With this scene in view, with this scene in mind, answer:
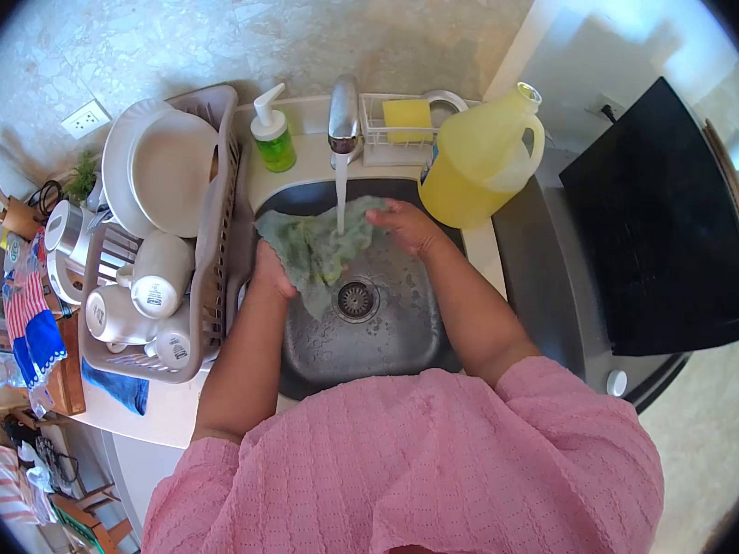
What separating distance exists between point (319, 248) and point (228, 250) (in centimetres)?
14.7

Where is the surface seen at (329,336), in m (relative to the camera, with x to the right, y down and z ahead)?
(-0.091, 0.136, 0.637)

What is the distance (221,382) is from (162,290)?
13.0cm

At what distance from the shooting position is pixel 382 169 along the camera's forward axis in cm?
49.9

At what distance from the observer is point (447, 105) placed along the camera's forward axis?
0.450m

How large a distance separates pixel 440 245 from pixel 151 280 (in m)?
0.392

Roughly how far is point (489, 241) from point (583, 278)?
7.92 inches

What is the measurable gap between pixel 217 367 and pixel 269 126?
0.353 metres

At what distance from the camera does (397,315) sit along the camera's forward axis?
26.33 inches

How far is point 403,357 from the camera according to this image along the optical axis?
25.17 inches

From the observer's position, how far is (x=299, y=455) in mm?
201

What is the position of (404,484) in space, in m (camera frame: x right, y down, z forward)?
(0.025, 0.146, 0.160)

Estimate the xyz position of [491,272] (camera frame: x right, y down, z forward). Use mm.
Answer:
(220, -8, 481)

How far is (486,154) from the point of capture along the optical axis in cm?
30.7

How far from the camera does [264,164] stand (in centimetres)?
48.9

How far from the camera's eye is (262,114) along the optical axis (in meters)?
0.351

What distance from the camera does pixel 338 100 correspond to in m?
0.226

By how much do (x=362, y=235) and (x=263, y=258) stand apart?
0.152 metres
